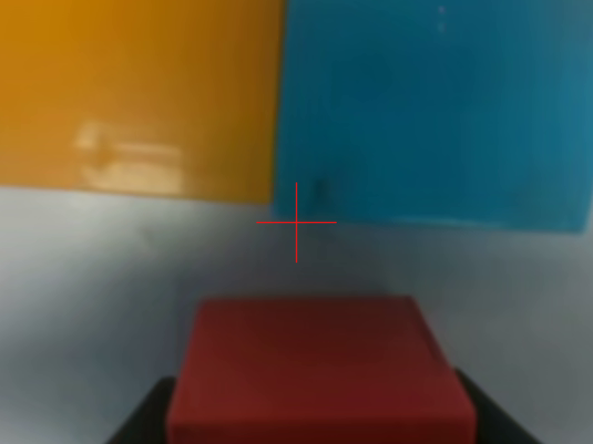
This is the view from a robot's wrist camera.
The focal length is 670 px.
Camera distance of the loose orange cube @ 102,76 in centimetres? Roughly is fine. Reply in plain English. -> It's about 9 cm away.
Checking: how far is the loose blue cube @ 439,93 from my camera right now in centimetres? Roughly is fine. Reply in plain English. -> 9 cm or so.
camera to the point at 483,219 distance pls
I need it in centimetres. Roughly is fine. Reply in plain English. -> 9 cm or so.
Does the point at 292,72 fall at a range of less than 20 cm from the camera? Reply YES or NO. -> YES
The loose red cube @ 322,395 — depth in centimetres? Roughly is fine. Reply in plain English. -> The loose red cube @ 322,395 sits about 10 cm away.
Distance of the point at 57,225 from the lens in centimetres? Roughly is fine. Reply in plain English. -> That's 12 cm.
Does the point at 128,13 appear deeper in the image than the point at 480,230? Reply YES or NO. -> NO
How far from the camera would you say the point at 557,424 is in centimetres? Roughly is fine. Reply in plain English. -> About 10 cm from the camera.
